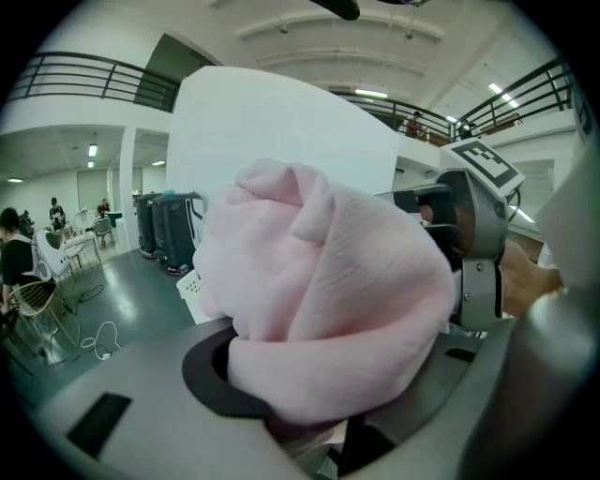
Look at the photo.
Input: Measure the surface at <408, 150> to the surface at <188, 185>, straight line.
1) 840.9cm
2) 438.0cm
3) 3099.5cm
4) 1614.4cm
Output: 2)
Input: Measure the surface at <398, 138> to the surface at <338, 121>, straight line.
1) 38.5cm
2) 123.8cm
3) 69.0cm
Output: 3)
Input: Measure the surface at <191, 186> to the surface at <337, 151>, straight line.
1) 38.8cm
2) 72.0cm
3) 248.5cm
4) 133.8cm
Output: 3)
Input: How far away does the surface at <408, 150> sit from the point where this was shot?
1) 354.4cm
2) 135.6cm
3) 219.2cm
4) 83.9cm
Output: 3)
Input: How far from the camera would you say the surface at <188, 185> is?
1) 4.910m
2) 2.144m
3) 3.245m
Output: 2)
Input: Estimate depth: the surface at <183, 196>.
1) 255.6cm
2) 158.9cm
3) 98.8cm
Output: 2)
